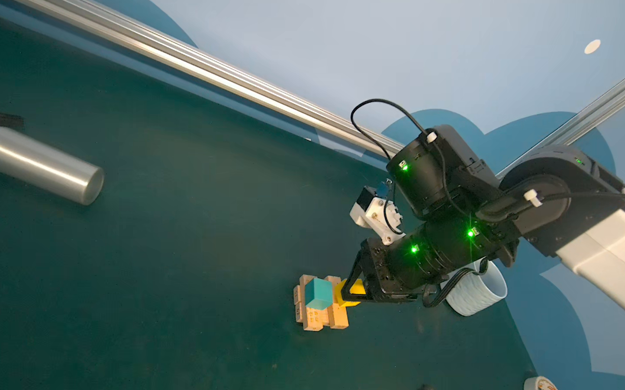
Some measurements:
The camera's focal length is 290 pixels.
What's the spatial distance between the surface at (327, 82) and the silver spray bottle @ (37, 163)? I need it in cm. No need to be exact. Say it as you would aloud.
Forty-seven centimetres.
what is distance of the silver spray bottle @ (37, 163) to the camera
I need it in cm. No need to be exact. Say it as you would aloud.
Thirty-one centimetres.
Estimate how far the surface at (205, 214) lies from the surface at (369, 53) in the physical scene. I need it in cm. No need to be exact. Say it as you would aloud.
Forty-one centimetres.
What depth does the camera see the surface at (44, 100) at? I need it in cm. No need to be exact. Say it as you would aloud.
Forty-one centimetres.
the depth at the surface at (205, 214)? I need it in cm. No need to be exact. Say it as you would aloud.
Forty-three centimetres.
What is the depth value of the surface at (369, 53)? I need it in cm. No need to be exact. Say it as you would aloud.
Fifty-eight centimetres.
